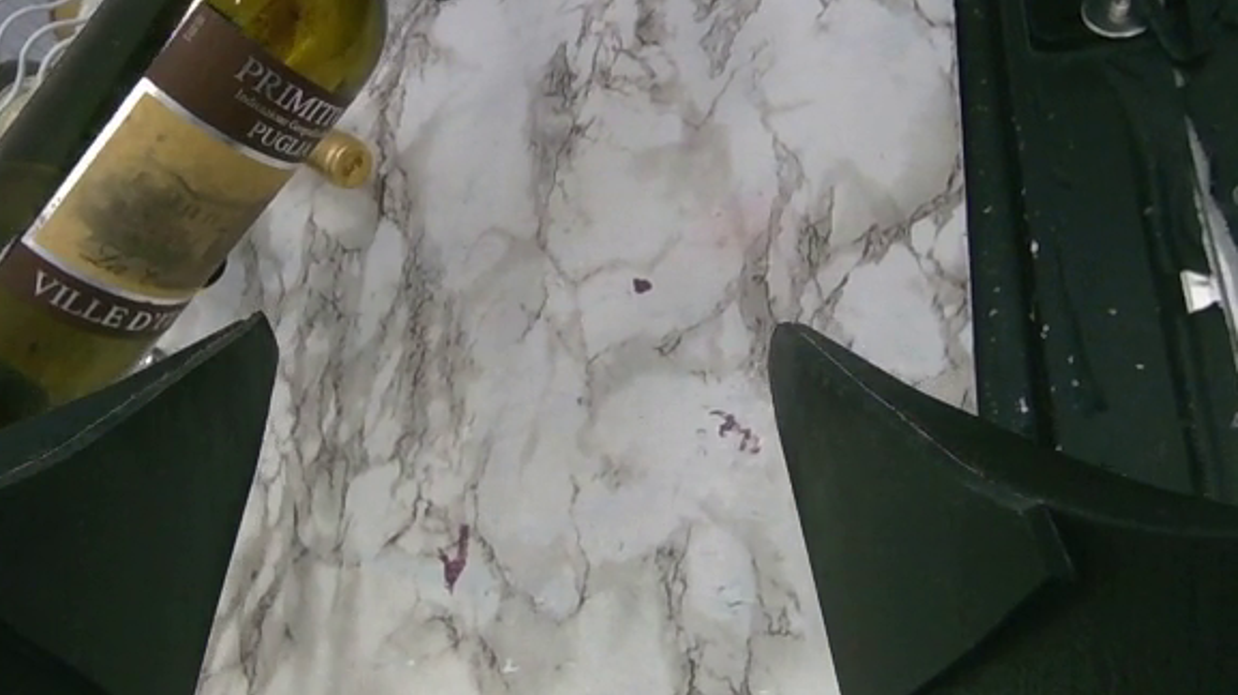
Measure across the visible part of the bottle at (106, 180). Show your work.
Actual size ≈ 7.0 cm
Opposite edges: (21, 114), (217, 267)
Size in the image = sqrt((217 - 21)^2 + (267 - 114)^2) = 249 px
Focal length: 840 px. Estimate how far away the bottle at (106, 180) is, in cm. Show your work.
Depth = focal length * actual size / size in the image = 840 * 7.0 / 249 = 23.6 cm
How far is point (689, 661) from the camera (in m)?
0.31
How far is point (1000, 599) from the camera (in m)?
0.07
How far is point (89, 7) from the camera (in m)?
0.57
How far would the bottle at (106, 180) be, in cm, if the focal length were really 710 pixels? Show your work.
Depth = focal length * actual size / size in the image = 710 * 7.0 / 249 = 20.0 cm
